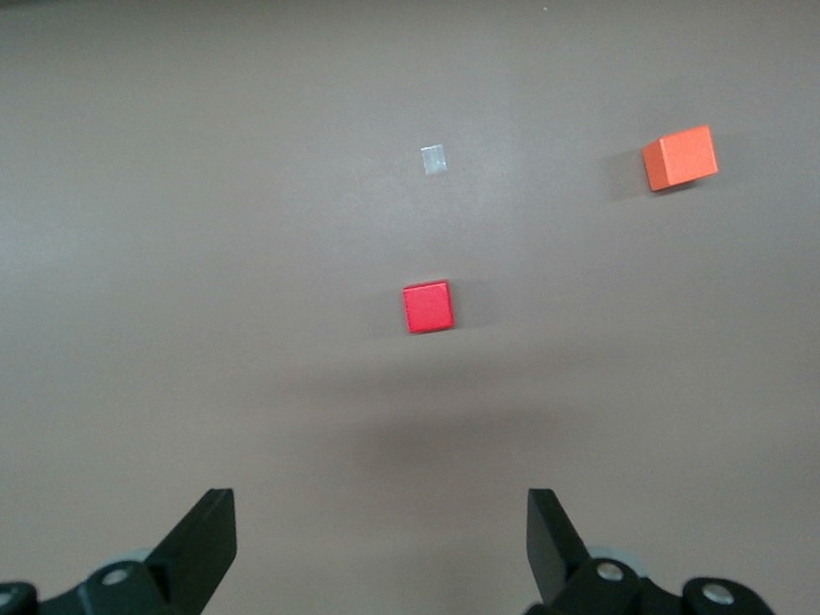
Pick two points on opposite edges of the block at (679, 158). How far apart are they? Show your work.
Real size ≈ 5.1 cm
Edges: (673, 133), (686, 181)
Size in the image = √((686 - 673)² + (181 - 133)²) = 50 px
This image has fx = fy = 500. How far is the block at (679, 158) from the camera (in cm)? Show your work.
Depth = focal length × real size / size in the image = 500 × 5.1 / 50 = 51.0 cm
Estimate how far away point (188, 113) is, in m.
0.565
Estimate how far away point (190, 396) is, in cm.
60.7
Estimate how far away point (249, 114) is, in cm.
56.0
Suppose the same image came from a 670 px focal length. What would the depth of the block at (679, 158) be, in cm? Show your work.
Depth = focal length × real size / size in the image = 670 × 5.1 / 50 = 68.3 cm
